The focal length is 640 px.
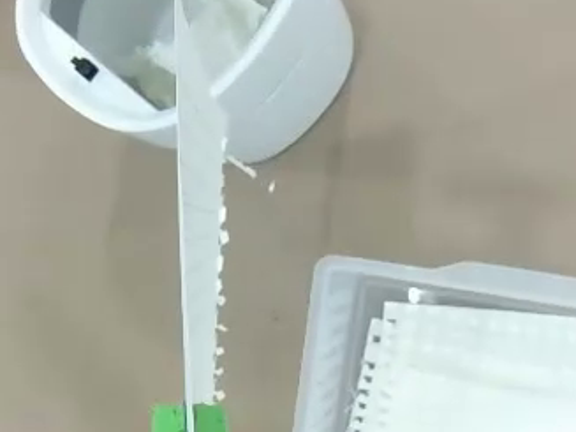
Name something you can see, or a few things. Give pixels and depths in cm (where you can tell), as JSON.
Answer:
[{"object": "small white bin", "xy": [300, 74], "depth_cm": 30.5}, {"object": "crumpled wad", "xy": [214, 20], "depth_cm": 30.8}, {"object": "sheet", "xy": [198, 200]}]

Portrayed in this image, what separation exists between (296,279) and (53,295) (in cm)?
17.5

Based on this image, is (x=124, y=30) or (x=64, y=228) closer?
(x=124, y=30)

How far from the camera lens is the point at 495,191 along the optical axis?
357mm

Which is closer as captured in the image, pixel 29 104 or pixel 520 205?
pixel 520 205

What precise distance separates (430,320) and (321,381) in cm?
7.7

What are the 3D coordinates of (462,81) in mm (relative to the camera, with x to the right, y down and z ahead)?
(103, -80, 365)

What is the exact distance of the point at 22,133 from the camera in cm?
43.7

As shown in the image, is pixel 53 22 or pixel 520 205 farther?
pixel 520 205

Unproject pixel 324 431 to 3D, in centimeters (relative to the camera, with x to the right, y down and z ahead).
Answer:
(2.3, 12.9, 37.1)

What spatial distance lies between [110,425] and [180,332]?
89 millimetres

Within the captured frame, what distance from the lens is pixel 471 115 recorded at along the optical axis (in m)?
0.363

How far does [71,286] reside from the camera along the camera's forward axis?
423mm

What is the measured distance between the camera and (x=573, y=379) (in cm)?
33.8

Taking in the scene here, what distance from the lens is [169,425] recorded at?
0.132 meters

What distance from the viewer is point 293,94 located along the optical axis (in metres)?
0.315

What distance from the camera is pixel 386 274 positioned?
0.982 feet

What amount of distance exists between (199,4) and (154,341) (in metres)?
0.215
